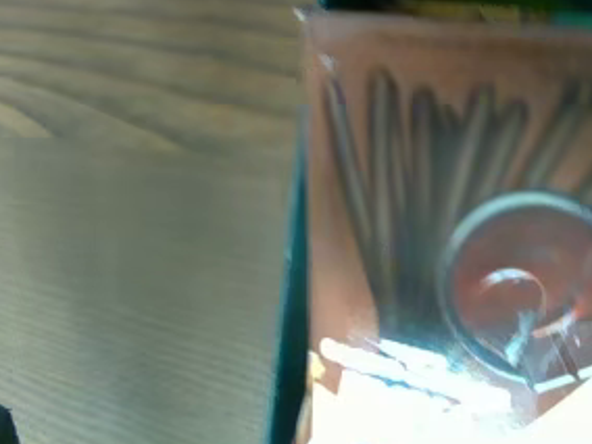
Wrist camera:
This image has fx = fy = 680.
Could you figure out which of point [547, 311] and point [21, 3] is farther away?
point [21, 3]
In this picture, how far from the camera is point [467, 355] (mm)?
123 mm
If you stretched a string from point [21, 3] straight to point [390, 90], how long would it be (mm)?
238 mm
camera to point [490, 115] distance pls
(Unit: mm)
112 mm
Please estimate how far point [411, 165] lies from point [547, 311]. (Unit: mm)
35 mm
